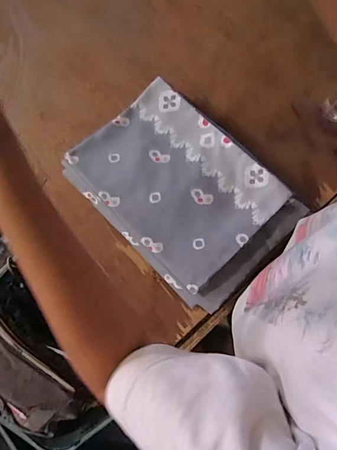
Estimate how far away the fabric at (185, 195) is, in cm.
59.7
